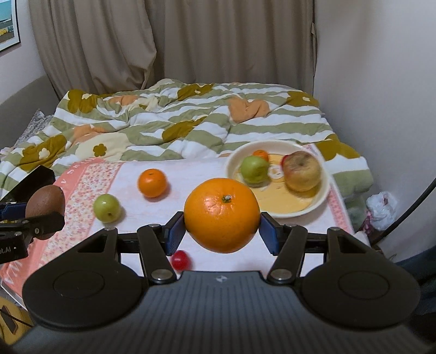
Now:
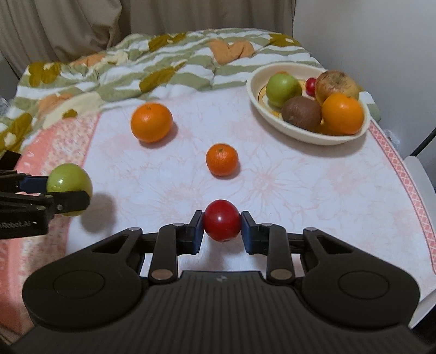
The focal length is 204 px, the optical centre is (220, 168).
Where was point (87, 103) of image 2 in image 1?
[116, 142]
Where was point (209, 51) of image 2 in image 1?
[227, 110]
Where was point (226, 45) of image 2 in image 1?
[244, 104]
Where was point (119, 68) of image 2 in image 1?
[148, 114]
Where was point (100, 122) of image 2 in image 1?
[119, 171]
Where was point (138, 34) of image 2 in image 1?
[171, 80]
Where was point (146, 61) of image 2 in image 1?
[172, 110]
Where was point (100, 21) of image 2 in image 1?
[137, 62]
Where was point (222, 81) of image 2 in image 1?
[233, 140]
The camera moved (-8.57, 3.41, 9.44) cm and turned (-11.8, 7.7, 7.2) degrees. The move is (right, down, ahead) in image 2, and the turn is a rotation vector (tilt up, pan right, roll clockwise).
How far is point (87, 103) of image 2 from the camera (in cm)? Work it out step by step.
In image 1: (116, 142)
Lens distortion: too large to triangulate
Estimated depth ≈ 62.0 cm
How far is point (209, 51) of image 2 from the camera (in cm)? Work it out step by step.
In image 1: (227, 110)
Lens distortion: too large to triangulate
Estimated depth ≈ 72.6 cm
